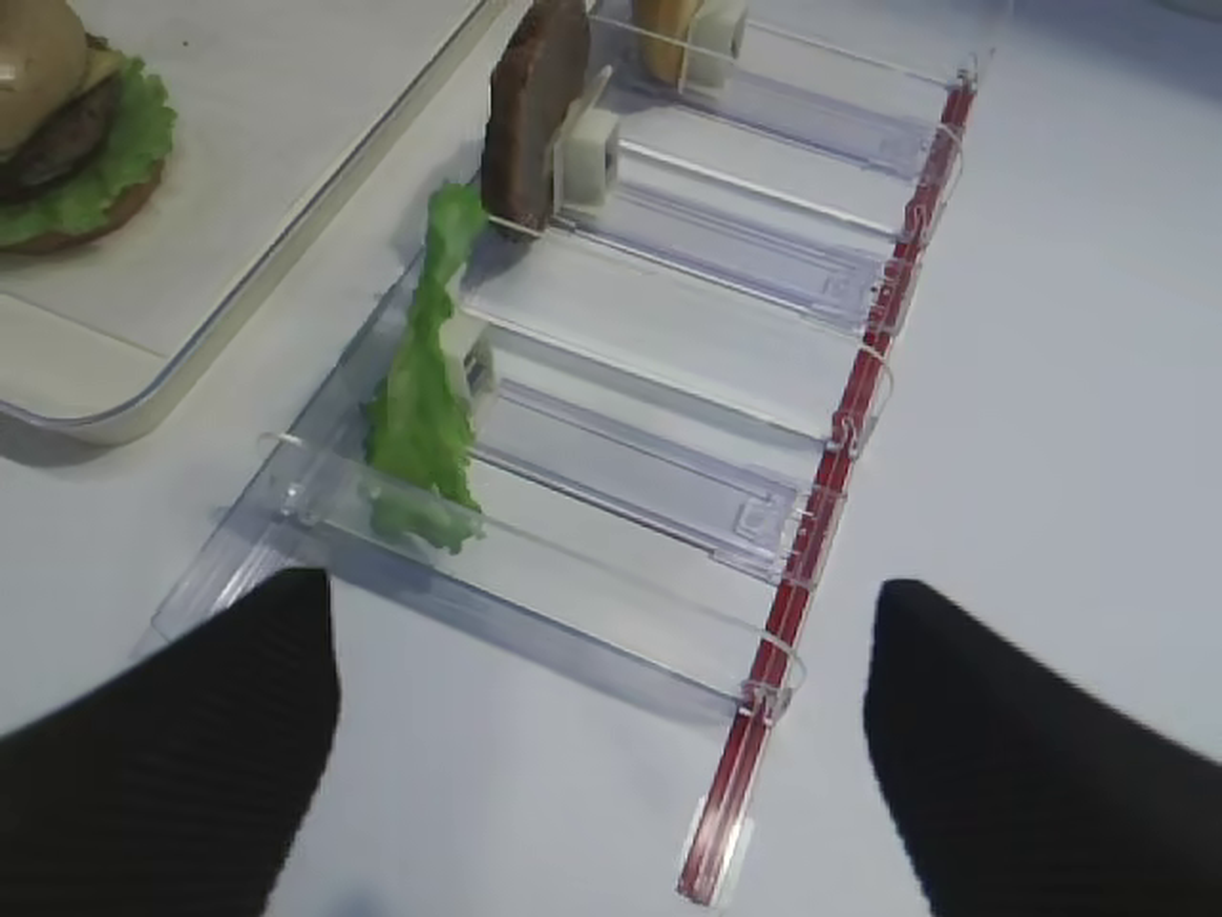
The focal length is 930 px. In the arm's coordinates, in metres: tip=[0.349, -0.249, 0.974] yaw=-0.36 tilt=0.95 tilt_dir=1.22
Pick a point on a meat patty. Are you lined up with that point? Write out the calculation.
Meat patty: at (58, 155)
Going straight down, the gripper lands at: (618, 845)
Gap right in the image: about -0.209 m
Gap up in the image: about 0.232 m
Image right, in the arm's axes = (cos(yaw), sin(yaw)) = (cos(-0.36), sin(-0.36)) = (0.936, -0.352)
Image up, in the arm's axes = (-sin(yaw), cos(yaw)) = (0.352, 0.936)
Move = gap right * image right + gap up * image up = -0.209 * (0.936, -0.352) + 0.232 * (0.352, 0.936) = (-0.114, 0.291) m
New position = tip + move = (0.349, -0.249) + (-0.114, 0.291) = (0.235, 0.042) m
Length of the move = sqrt((-0.114)^2 + 0.291^2) = 0.313 m
Lined up (within 0.02 m)? 0.313 >= 0.02, so no
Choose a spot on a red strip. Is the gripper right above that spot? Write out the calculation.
Red strip: at (841, 461)
Going straight down, the gripper lands at: (618, 845)
Gap right in the image: about 0.082 m
Gap up in the image: about 0.130 m
Image right, in the arm's axes = (cos(yaw), sin(yaw)) = (cos(-0.36), sin(-0.36)) = (0.936, -0.352)
Image up, in the arm's axes = (-sin(yaw), cos(yaw)) = (0.352, 0.936)
Move = gap right * image right + gap up * image up = 0.082 * (0.936, -0.352) + 0.130 * (0.352, 0.936) = (0.123, 0.093) m
New position = tip + move = (0.349, -0.249) + (0.123, 0.093) = (0.472, -0.156) m
Length of the move = sqrt(0.123^2 + 0.093^2) = 0.154 m
Lined up (within 0.02 m)? 0.154 >= 0.02, so no
